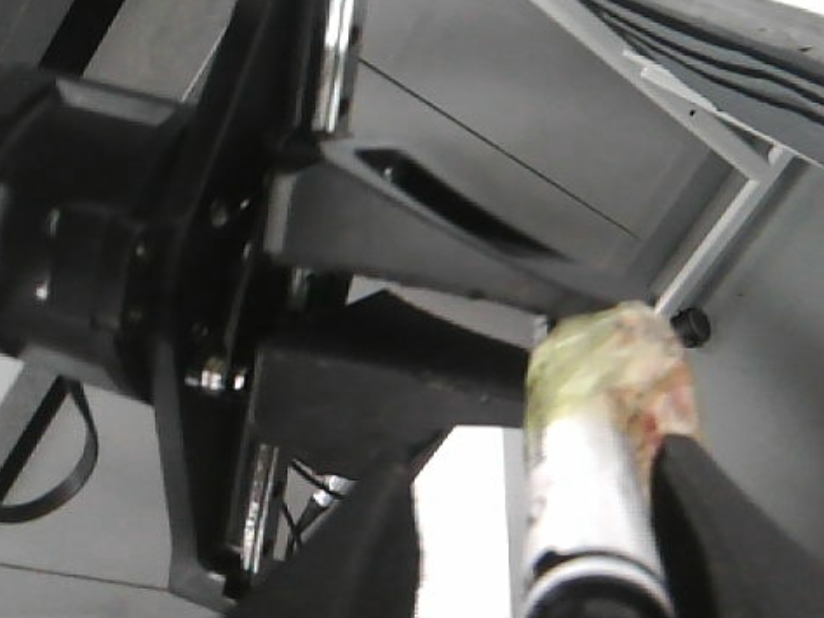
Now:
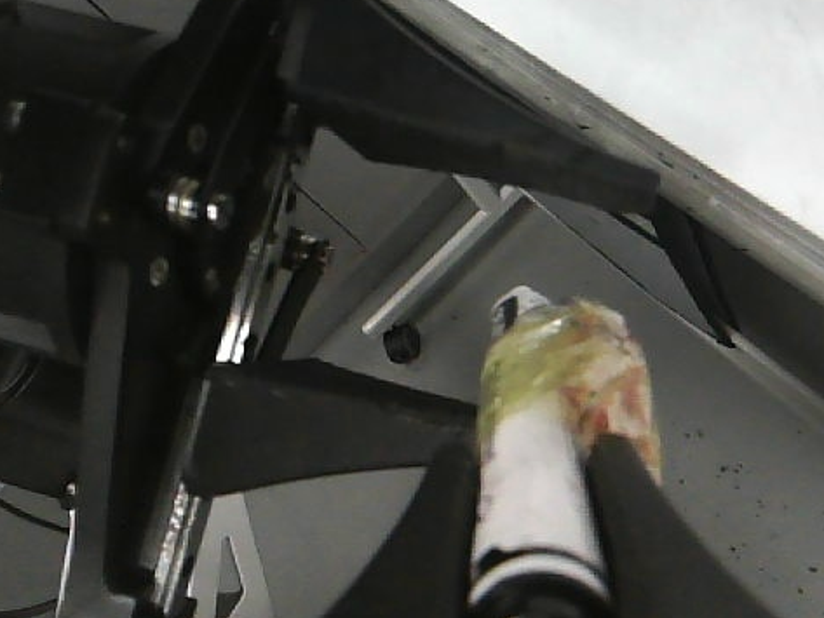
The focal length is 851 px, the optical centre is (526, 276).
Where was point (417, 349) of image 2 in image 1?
[706, 331]
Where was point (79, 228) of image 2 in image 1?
moved
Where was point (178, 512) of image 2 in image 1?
moved
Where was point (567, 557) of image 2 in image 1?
moved
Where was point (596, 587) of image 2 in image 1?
on the gripper
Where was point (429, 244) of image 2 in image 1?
[702, 224]
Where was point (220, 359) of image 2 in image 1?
moved
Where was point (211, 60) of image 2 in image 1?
moved
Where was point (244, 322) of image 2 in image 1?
moved
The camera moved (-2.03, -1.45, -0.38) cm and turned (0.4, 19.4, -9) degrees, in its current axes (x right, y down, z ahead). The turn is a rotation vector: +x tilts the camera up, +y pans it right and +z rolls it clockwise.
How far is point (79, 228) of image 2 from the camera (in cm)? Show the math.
In image 1: it moved, so can't triangulate
Depth by eye ≈ 14.8 cm
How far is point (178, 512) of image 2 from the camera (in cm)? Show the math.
In image 1: it moved, so can't triangulate
Depth by eye ≈ 17.9 cm
